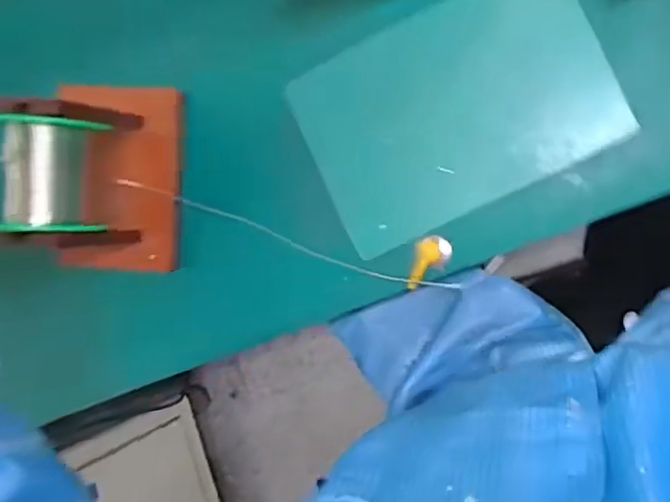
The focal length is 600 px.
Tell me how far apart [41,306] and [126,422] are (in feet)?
2.216

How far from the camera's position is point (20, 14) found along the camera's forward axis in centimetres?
56.9

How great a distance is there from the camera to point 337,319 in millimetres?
696

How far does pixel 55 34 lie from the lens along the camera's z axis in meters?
0.596

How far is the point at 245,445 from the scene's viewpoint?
4.440ft

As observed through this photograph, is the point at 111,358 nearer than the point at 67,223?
No

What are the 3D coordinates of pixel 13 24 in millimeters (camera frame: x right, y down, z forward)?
(-253, -188, 560)

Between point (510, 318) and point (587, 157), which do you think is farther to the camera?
point (510, 318)

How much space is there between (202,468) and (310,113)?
1.022 m

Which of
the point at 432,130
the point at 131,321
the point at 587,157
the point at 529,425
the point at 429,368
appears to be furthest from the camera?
the point at 429,368

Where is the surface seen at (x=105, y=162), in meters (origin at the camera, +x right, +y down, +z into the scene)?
(-0.156, -0.066, 0.479)

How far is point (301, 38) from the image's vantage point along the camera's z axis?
50.0 centimetres

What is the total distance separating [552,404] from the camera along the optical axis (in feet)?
1.180

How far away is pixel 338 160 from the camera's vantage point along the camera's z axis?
452 mm

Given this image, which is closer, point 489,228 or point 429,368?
point 489,228

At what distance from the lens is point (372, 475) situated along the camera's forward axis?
1.285ft

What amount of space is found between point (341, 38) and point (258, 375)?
967 mm

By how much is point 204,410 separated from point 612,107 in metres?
1.165

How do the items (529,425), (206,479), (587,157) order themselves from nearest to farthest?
(529,425) < (587,157) < (206,479)

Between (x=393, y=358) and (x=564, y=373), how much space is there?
264 mm

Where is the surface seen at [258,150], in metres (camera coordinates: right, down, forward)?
(-0.056, -0.083, 0.509)

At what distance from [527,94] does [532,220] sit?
9.2cm

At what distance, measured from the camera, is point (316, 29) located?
0.493 m
